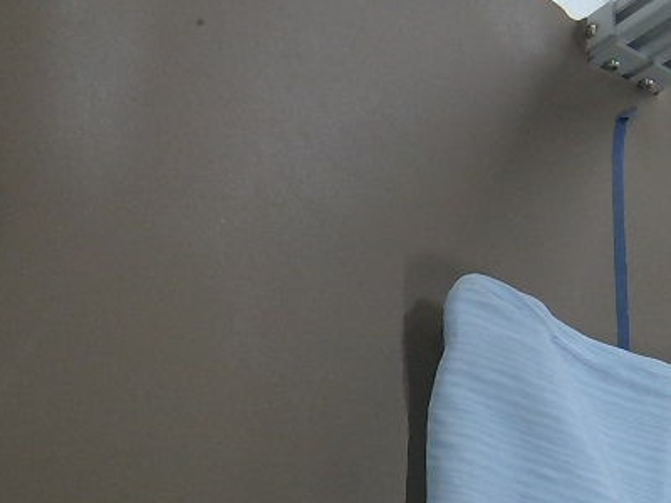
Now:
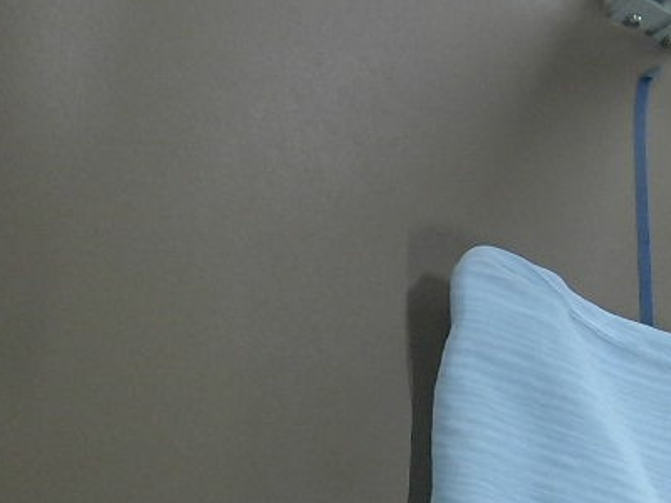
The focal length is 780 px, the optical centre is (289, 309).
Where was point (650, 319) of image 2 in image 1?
[626, 343]
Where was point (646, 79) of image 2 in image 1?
[623, 119]
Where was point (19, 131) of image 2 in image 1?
[55, 165]
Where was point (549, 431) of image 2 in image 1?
[534, 446]
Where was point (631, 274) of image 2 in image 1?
[609, 301]
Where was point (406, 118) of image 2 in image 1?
[404, 155]
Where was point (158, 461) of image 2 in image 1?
[179, 469]
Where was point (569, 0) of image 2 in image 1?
[552, 45]
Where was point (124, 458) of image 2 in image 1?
[149, 465]
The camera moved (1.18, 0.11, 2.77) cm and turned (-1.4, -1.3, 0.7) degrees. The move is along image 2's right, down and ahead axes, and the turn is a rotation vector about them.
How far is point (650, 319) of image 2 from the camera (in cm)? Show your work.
Match in image 1: (626, 343)
Lens distortion: small
Without the rotation = (626, 343) rotated by (1.4, 1.3, -0.7) degrees = (647, 320)
Disparity in x = 647 - 650 = -3 px, too small to triangulate
Depth by eye ~ 41.6 cm
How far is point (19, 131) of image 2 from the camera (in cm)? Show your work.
Match in image 1: (55, 165)
Lens distortion: small
Without the rotation = (55, 165) rotated by (1.4, 1.3, -0.7) degrees = (71, 149)
Disparity in x = 71 - 19 = 52 px
Pixels from centre = 71 - 289 = -218 px
Depth = (focal length * move right - pixels from centre * move ahead) / disparity = (780 * 1.18 - (-218) * 2.77) / 52 = (920.4 - (-603.86)) / 52 = 1524.26 / 52 = 29.3 cm
